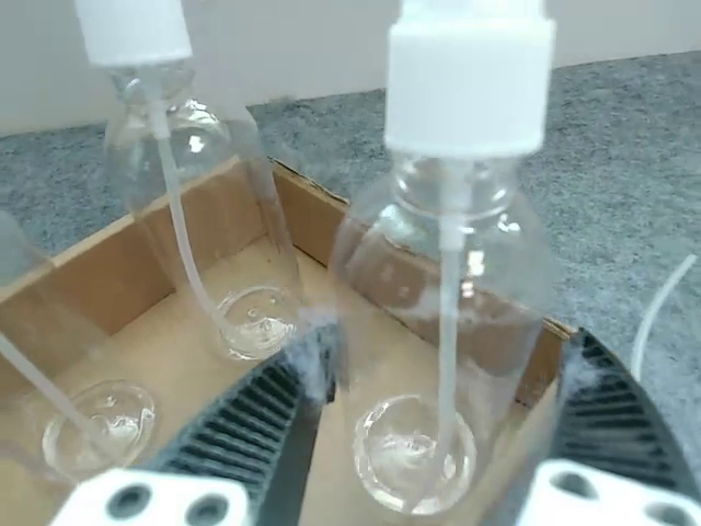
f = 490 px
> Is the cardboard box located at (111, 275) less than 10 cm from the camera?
No
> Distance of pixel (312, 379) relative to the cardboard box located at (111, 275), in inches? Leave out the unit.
4.7
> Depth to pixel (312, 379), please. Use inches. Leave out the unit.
4.3
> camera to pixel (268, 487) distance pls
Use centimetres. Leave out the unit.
8.2
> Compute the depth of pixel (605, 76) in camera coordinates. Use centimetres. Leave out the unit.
30.8
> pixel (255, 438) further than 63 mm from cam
Yes
